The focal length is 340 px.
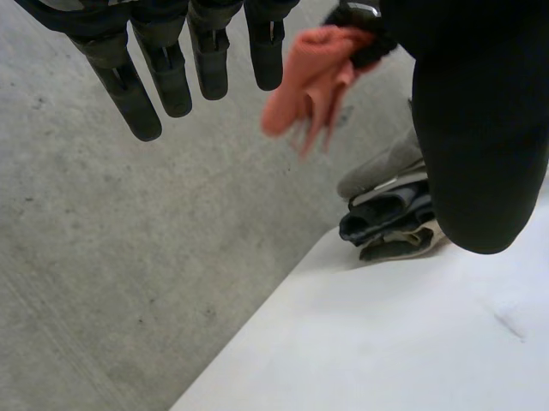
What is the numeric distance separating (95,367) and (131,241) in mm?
216

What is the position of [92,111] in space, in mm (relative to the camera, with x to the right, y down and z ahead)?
(-351, -186, 641)

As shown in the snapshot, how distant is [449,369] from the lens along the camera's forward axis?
33.0 cm

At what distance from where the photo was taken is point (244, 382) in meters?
0.52

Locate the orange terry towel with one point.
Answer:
(304, 77)

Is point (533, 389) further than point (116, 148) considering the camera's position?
No

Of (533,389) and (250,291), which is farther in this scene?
(250,291)

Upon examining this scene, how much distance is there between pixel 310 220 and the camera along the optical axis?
37.36 inches

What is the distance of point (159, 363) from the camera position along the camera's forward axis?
0.60m

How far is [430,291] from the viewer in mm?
453

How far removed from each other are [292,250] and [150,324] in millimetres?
395

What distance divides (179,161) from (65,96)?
23.9 cm

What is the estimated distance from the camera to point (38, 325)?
50.3 centimetres

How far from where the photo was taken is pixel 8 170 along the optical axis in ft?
1.74

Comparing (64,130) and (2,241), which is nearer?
(2,241)

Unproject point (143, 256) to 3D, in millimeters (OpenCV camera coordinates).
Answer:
(-247, 90, 630)

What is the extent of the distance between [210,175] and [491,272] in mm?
574

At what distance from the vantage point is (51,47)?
2.052 ft
